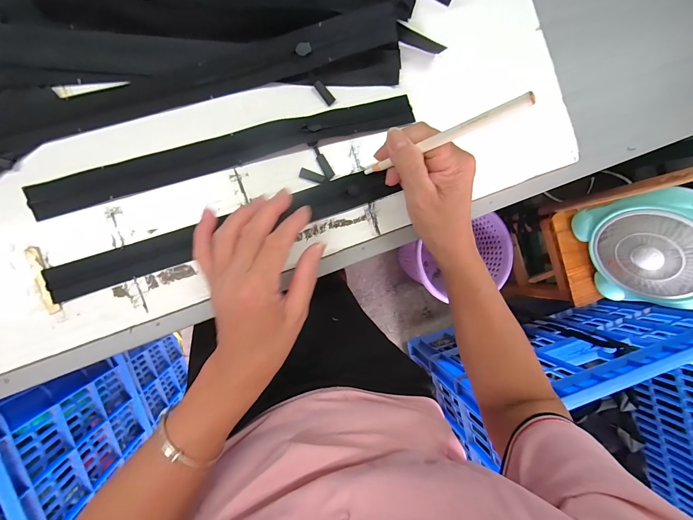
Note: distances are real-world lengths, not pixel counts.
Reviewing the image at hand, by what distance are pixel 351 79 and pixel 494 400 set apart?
0.36 metres

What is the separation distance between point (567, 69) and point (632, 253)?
0.41 metres

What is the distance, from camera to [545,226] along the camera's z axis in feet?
2.36

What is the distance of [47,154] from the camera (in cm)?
26.2

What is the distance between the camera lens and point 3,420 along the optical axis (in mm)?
413

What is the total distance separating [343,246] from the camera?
0.31m

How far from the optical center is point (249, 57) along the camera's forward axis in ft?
0.91

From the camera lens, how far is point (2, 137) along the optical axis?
0.836 feet

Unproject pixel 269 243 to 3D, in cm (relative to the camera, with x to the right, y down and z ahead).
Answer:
(-5.9, -1.3, 23.7)

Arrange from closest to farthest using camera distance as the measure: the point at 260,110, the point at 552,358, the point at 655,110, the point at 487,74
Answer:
1. the point at 260,110
2. the point at 487,74
3. the point at 655,110
4. the point at 552,358

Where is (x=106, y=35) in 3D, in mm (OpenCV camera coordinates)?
(-206, -192, 263)

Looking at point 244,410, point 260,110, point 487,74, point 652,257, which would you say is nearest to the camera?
point 244,410

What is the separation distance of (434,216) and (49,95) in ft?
1.13

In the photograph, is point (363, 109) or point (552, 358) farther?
point (552, 358)

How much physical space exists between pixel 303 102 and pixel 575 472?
380mm

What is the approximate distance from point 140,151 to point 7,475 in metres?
0.47

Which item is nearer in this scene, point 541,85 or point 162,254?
point 162,254

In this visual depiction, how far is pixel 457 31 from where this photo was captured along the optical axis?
12.63 inches

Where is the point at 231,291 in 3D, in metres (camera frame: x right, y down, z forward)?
(-0.084, 0.023, 0.225)

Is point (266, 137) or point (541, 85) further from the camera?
point (541, 85)

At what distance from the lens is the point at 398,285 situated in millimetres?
1078

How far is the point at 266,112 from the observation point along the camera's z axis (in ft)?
0.95

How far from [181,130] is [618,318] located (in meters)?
1.00
